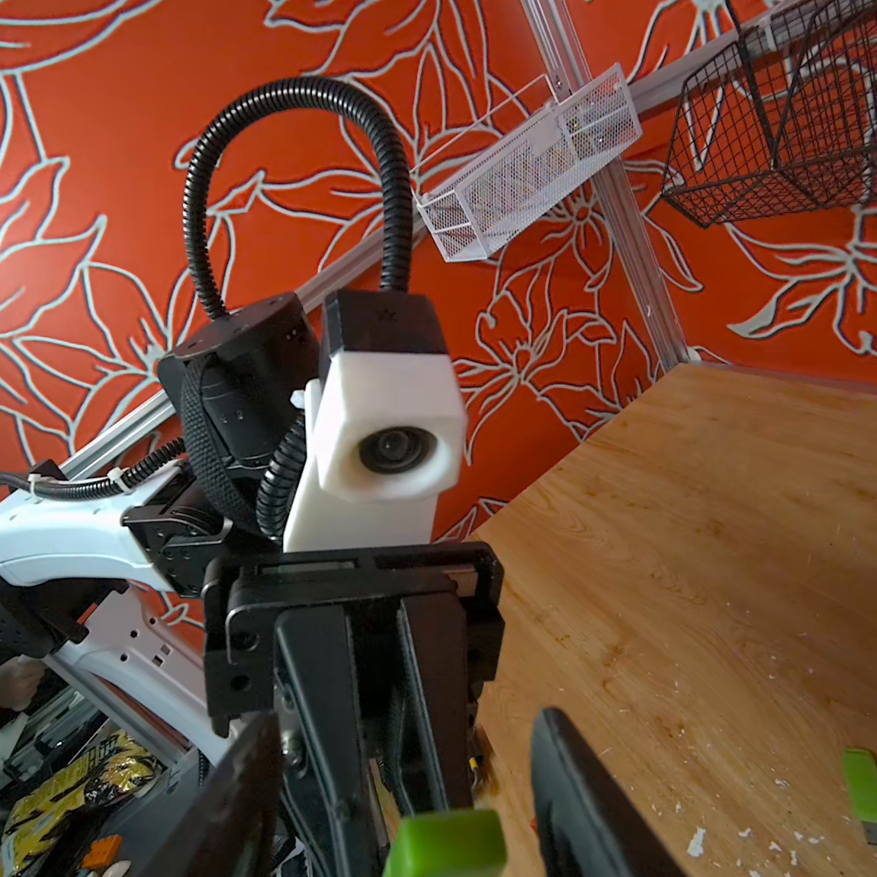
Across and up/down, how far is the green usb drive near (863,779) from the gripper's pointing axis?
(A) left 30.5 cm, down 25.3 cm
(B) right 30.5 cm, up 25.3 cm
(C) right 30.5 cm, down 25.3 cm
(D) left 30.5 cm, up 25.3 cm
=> C
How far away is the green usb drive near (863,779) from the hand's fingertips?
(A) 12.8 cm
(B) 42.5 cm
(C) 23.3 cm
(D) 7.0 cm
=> B
